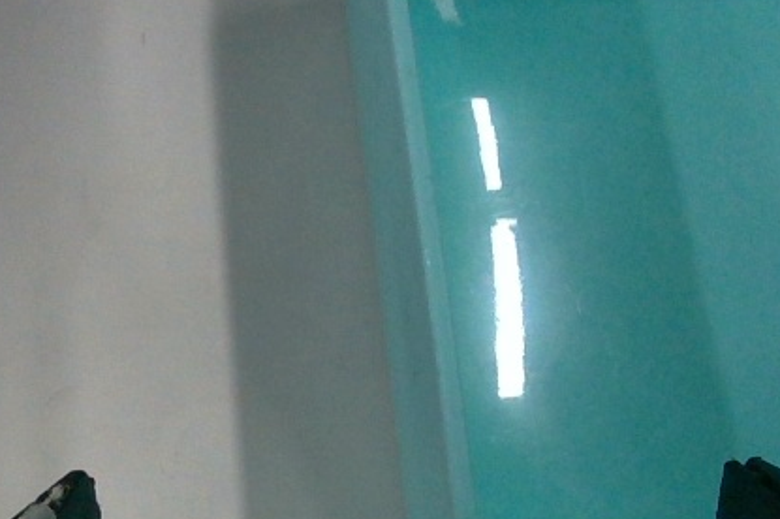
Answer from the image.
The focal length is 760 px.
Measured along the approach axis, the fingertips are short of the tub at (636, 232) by 13.8cm.
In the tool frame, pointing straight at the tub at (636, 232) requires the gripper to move down.
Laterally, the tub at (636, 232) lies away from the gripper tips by 7.9cm to the right.
